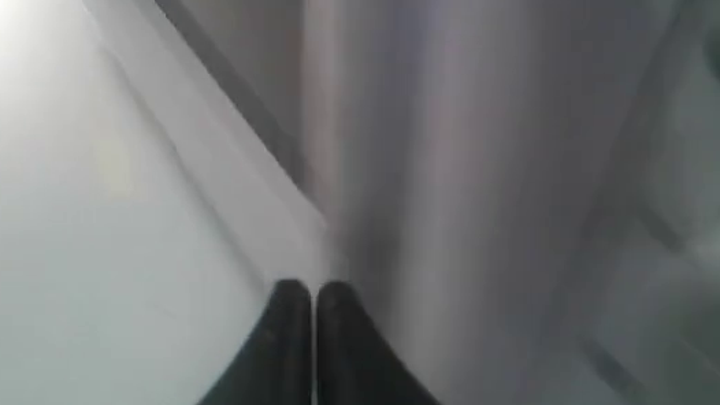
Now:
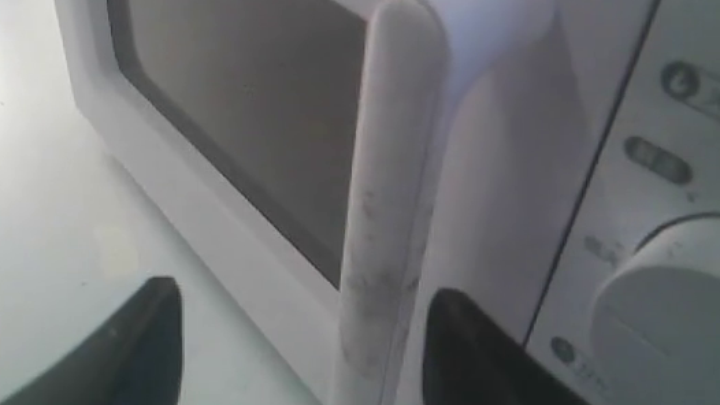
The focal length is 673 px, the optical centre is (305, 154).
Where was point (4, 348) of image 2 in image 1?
[19, 267]
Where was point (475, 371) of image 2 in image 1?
on the gripper
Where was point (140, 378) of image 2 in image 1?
on the gripper
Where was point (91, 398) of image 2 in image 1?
on the gripper
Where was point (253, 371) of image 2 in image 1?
hidden
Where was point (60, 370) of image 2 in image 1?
on the gripper
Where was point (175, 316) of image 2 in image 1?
on the gripper
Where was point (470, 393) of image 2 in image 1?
on the gripper
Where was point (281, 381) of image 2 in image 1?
hidden
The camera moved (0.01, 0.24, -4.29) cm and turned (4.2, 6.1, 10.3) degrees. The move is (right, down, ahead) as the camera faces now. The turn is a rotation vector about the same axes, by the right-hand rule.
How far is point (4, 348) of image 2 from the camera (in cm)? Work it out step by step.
Same point in image 1: (19, 267)
Lens distortion: small
Without the rotation = (19, 267) rotated by (-4.2, -6.1, -10.3) degrees = (-44, 386)
Parallax in x = -44 - 4 = -48 px
Pixels from centre = -44 - 305 = -349 px
Depth = (focal length * move right - pixels from centre * move ahead) / parallax = (673 * 0.01 - (-349) * (-4.29)) / (-48) = (6.73 - 1497.21) / (-48) = -1490.48 / (-48) = 31.1 cm
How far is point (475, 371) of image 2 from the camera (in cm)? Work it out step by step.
Same point in image 1: it moves with the camera, so can't triangulate
Depth by eye: about 9.2 cm
